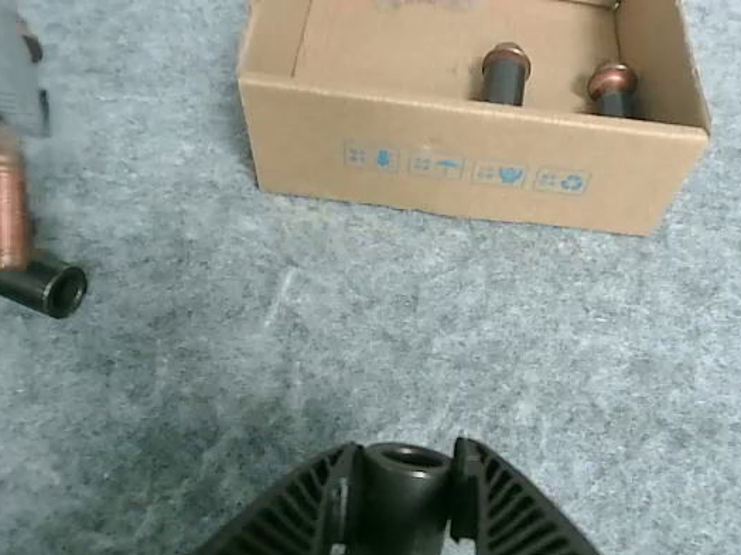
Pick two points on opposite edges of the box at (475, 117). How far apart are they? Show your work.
Real size ≈ 15.5 cm
Opposite edges: (245, 117), (709, 117)
Apparent size = 709 − 245 = 464 px
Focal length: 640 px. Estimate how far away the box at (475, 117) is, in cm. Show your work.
Distance = focal length × real size ÷ apparent size = 640 × 15.5 ÷ 464 = 21.4 cm
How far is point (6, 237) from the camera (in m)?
0.167
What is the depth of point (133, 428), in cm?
18.9
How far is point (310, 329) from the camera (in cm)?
21.3
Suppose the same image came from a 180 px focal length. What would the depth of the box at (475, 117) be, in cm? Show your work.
Distance = focal length × real size ÷ apparent size = 180 × 15.5 ÷ 464 = 6.0 cm
